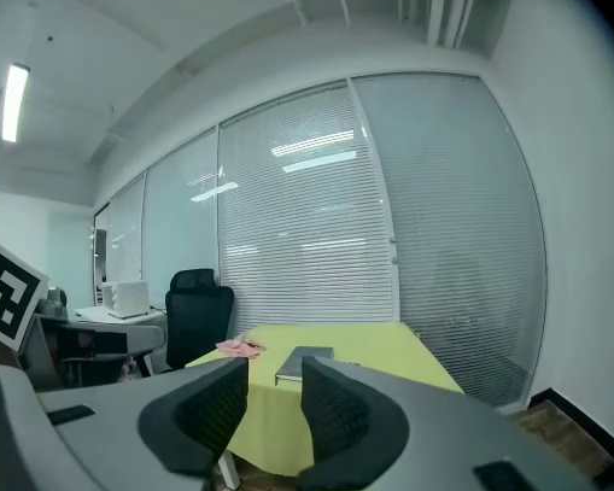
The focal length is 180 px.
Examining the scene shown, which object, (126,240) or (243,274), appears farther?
(126,240)

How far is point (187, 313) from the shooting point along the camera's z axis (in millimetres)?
969

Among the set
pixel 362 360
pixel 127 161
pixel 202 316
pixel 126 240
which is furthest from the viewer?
pixel 127 161

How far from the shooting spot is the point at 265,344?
680mm

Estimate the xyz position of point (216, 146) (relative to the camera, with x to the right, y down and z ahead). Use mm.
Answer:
(-717, -844, 1316)

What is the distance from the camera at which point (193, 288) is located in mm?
1019

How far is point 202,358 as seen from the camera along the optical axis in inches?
19.94

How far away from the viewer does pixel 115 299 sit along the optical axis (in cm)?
76.8

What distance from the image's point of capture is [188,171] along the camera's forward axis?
1367 millimetres

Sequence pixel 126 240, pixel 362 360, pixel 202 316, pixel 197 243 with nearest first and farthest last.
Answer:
pixel 362 360, pixel 202 316, pixel 197 243, pixel 126 240

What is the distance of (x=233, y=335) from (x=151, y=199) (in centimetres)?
164.0

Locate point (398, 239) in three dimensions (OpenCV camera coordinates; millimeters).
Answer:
(493, -38, 956)

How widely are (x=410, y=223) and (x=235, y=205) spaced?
42.83 inches

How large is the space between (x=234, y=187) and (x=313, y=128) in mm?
675

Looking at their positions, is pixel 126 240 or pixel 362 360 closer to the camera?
pixel 362 360

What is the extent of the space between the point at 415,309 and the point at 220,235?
129.9 centimetres

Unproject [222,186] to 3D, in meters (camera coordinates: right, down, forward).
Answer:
(-0.616, -0.457, 1.248)

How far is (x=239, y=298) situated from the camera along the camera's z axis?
1095 millimetres

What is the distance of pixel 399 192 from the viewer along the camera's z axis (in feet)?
3.226

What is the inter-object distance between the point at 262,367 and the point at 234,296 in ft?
2.348

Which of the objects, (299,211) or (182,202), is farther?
(182,202)

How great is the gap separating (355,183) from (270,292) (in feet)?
2.637

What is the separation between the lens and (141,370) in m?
0.622
